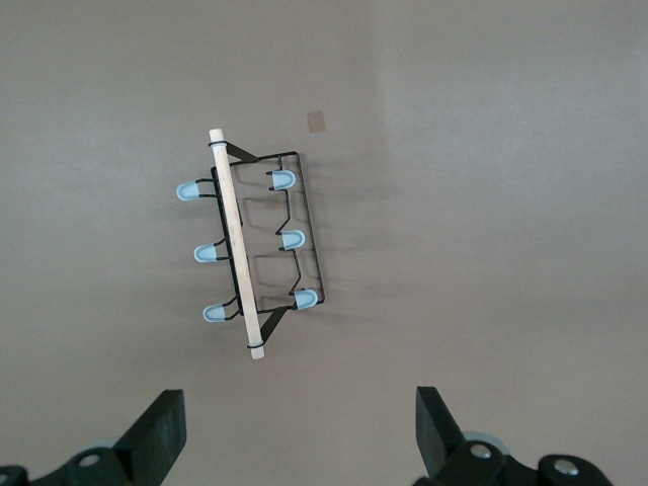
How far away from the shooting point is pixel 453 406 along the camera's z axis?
604 millimetres

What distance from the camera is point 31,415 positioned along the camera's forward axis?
0.644 metres

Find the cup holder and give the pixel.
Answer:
(252, 244)

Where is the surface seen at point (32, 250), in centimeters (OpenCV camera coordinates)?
(-46.3, 0.5, 61.1)

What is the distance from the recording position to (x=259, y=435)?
2.057ft

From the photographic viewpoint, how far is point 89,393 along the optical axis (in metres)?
0.634

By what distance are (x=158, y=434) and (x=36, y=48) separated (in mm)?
682

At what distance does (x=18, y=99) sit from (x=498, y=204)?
729 millimetres

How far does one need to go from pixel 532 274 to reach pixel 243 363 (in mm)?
457

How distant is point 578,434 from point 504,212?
1.197 feet

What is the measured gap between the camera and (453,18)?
539 millimetres

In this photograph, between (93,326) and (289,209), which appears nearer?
(289,209)

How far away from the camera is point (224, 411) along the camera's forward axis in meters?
0.625

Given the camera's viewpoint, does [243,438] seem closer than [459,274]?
No

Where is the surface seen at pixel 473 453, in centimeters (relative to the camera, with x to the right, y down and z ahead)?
(3.9, 5.4, 10.3)

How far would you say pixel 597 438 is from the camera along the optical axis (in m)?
0.597

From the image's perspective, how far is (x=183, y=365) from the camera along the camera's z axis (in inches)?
24.40

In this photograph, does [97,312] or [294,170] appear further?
[97,312]
